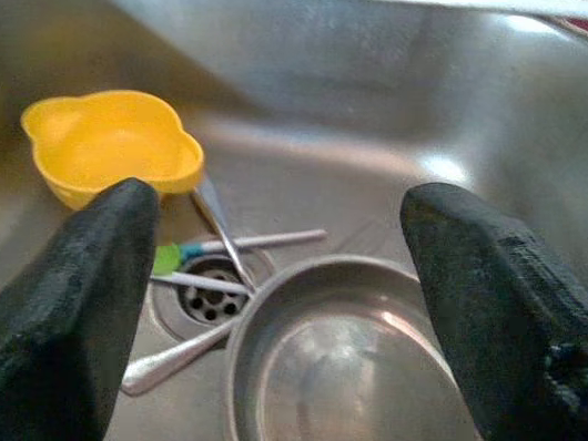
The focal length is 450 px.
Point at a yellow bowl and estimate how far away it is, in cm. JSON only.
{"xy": [93, 141], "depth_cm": 34.1}
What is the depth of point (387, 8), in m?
0.285
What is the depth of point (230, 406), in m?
0.199
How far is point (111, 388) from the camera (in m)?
0.072
